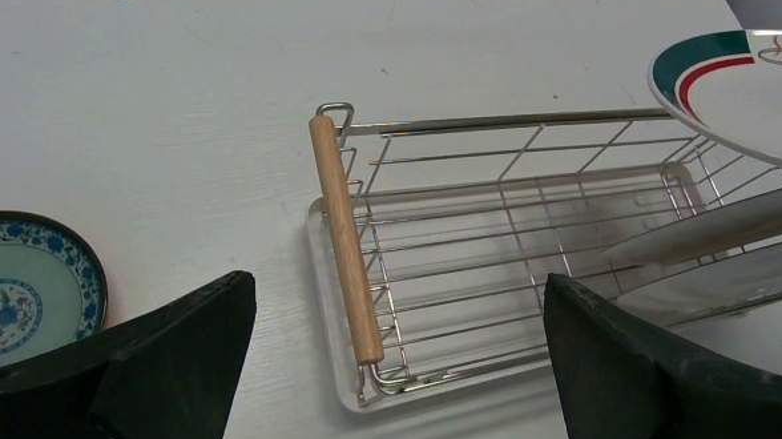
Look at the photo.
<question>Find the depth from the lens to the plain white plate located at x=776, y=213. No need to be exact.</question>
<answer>33cm.</answer>
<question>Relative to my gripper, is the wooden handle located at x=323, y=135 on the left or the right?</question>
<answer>Left.</answer>
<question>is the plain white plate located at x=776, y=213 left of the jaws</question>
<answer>No.</answer>
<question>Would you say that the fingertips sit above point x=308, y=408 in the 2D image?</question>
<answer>Yes.</answer>
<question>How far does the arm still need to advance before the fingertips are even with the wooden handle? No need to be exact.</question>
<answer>15cm.</answer>
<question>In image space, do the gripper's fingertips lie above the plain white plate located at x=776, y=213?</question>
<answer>No.</answer>
